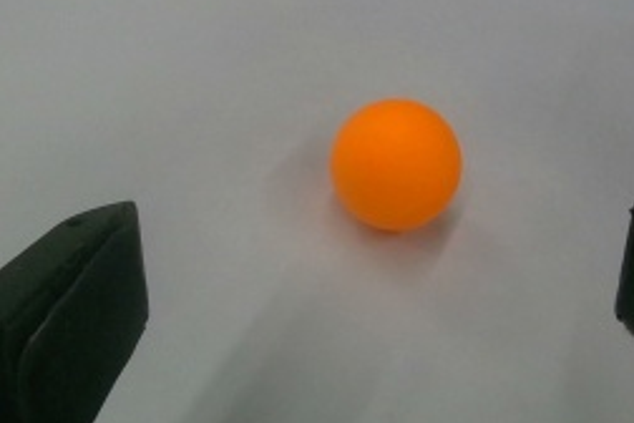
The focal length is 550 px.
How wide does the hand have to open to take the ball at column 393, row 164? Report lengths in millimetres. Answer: 38 mm wide.
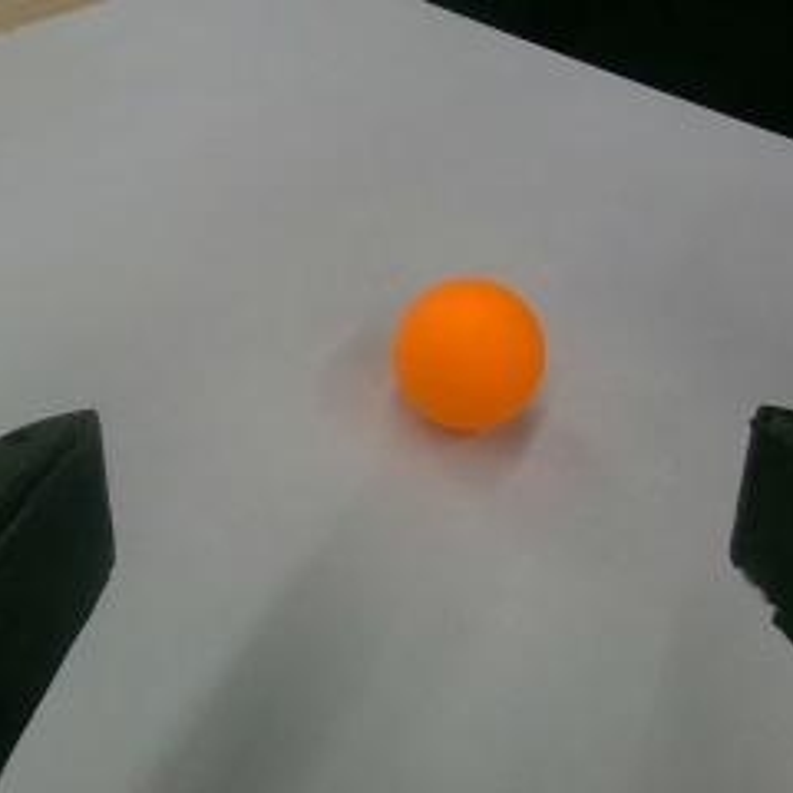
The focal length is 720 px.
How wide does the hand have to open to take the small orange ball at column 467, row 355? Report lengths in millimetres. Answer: 38 mm wide.
